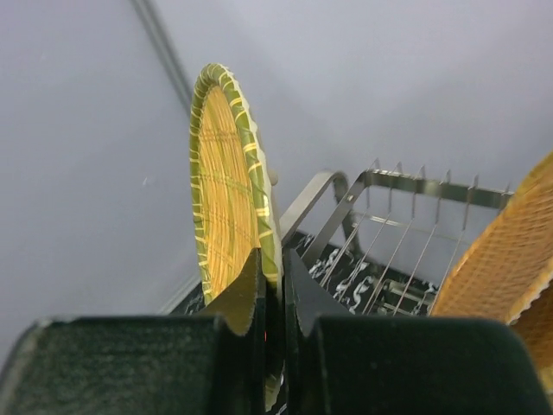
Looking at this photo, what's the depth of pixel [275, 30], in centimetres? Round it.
That's 53 centimetres.
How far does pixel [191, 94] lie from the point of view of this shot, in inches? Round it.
Pixel [191, 94] sits about 31 inches away.
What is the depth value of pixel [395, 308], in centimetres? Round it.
Estimated at 67 centimetres.
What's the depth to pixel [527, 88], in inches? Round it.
About 14 inches.
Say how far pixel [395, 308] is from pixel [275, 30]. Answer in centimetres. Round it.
My estimate is 55 centimetres.
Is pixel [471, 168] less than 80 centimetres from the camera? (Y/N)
Y
